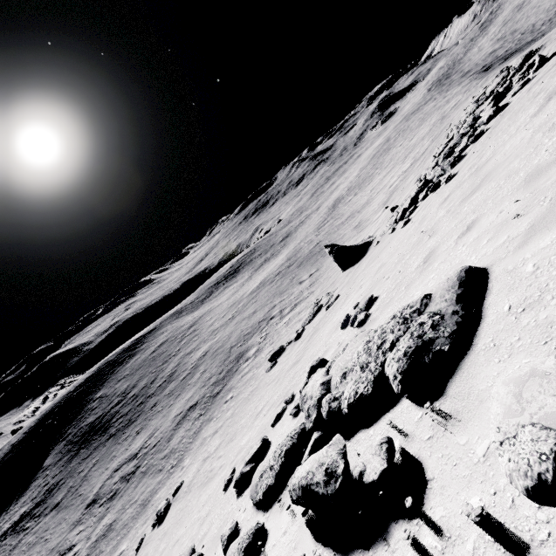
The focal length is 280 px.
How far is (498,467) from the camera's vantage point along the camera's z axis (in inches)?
73.0

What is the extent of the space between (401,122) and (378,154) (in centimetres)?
2683

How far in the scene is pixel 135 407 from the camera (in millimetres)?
32235

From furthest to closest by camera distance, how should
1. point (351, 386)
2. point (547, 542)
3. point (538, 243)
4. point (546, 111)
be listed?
point (546, 111) → point (351, 386) → point (538, 243) → point (547, 542)

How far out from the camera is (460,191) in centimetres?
814

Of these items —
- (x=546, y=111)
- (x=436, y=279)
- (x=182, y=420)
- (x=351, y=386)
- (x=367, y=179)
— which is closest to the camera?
(x=351, y=386)

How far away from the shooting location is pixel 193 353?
1305 inches

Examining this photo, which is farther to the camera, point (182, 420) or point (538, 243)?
point (182, 420)

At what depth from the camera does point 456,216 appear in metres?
6.78

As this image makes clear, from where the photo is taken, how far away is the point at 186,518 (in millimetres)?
10062

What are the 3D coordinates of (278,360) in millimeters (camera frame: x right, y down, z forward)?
(-6, 4667, 15833)

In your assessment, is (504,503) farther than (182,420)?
No

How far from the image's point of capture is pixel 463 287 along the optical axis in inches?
142

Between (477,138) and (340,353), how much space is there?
37.5ft

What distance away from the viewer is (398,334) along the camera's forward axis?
3867 millimetres

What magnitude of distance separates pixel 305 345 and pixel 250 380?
6.54 metres

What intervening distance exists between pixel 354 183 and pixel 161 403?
146ft

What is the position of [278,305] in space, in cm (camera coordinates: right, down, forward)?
(7, 260, 2578)

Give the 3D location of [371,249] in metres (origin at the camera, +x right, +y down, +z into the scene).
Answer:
(5.47, -1.68, 16.37)

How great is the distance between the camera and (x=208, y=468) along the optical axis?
12039 mm

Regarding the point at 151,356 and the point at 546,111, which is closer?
the point at 546,111

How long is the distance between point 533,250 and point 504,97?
15669mm

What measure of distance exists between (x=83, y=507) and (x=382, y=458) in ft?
104
